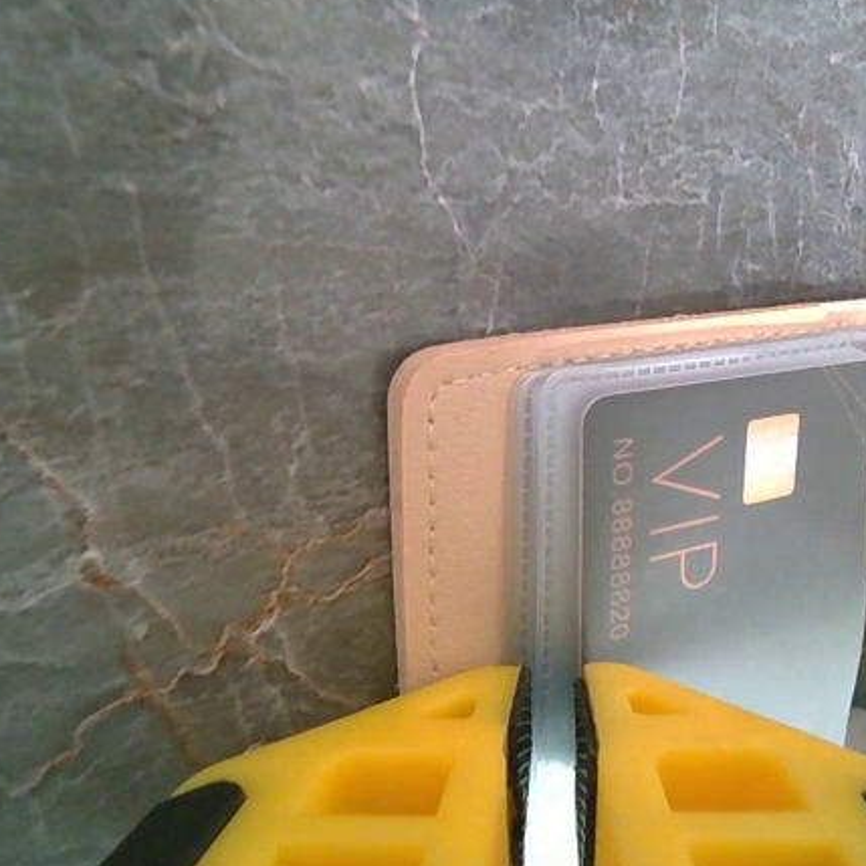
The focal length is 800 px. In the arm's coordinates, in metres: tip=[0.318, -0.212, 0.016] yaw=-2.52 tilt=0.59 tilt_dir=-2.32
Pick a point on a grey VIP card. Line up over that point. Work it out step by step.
Grey VIP card: pixel (731, 527)
Spot straight below the gripper: (546, 698)
Offset right in the picture ≈ 0.027 m
Offset up in the picture ≈ 0.016 m
Picture right, in the arm's axes = (cos(yaw), sin(yaw)) = (cos(-2.52), sin(-2.52)) = (-0.813, -0.582)
Picture up, in the arm's axes = (-sin(yaw), cos(yaw)) = (0.582, -0.813)
Move = offset right × picture right + offset up × picture up = 0.027 × (-0.813, -0.582) + 0.016 × (0.582, -0.813) = (-0.013, -0.029) m
Target = tip + move = (0.318, -0.212) + (-0.013, -0.029) = (0.305, -0.241) m
Length of the move = √((-0.013)² + (-0.029)²) = 0.032 m
Lined up before moving (within 0.02 m)? 0.032 ≥ 0.02, so no
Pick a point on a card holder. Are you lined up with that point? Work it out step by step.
Card holder: pixel (449, 507)
Spot straight below the gripper: (546, 698)
Offset right in the picture ≈ -0.009 m
Offset up in the picture ≈ 0.026 m
Picture right, in the arm's axes = (cos(yaw), sin(yaw)) = (cos(-2.52), sin(-2.52)) = (-0.813, -0.582)
Picture up, in the arm's axes = (-sin(yaw), cos(yaw)) = (0.582, -0.813)
Move = offset right × picture right + offset up × picture up = -0.009 × (-0.813, -0.582) + 0.026 × (0.582, -0.813) = (0.022, -0.016) m
Target = tip + move = (0.318, -0.212) + (0.022, -0.016) = (0.340, -0.228) m
Length of the move = √(0.022² + (-0.016)²) = 0.027 m
Lined up (within 0.02 m)? 0.027 ≥ 0.02, so no
